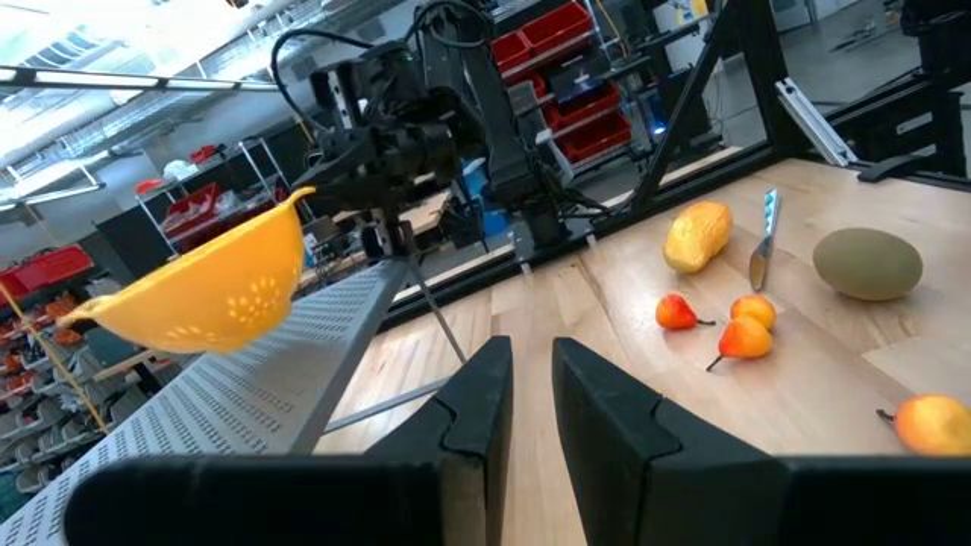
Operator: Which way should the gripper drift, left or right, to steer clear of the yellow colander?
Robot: right
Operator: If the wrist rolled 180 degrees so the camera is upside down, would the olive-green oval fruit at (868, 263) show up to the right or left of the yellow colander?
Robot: left
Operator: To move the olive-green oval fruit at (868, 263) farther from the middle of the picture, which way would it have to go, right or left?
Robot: right
